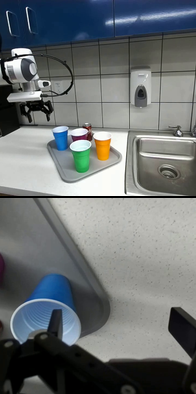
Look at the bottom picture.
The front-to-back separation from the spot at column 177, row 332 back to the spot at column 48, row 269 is 18.6 cm.
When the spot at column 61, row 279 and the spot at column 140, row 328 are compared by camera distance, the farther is the spot at column 140, row 328.
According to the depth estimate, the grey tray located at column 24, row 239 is 31.4 cm from the camera.
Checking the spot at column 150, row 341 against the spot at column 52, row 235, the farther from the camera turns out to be the spot at column 150, row 341.
